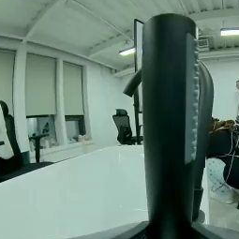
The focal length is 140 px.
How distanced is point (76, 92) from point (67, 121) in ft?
2.619

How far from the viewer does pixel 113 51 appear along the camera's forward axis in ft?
12.949

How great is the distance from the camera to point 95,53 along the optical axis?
3865 millimetres

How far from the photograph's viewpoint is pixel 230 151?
807 mm

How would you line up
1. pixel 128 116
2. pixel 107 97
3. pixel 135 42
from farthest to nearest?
pixel 107 97 → pixel 128 116 → pixel 135 42

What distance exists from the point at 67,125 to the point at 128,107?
1.942 m

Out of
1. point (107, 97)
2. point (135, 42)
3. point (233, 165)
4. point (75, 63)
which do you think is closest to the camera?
point (233, 165)

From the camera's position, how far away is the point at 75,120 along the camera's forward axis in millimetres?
4118

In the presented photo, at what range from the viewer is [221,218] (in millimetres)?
758

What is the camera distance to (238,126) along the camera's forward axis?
0.814 m

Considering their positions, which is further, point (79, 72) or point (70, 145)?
point (79, 72)

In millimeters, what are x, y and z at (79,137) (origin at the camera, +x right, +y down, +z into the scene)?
(-1063, 438, 3907)

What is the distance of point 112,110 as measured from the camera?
470.8cm

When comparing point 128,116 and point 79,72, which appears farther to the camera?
point 79,72

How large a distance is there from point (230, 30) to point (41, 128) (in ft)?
14.364

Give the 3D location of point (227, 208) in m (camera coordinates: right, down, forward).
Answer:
(0.922, 0.781, 0.840)

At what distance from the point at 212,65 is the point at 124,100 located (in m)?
2.881

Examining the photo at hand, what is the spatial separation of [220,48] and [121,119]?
10.397ft

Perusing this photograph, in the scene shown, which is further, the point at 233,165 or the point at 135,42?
the point at 135,42

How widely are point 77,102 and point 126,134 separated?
170.3 cm

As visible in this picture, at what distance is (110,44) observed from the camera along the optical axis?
3.523 m

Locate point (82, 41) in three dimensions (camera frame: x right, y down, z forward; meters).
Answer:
(-0.980, -1.880, 3.575)

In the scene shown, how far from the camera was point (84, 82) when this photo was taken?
4197mm
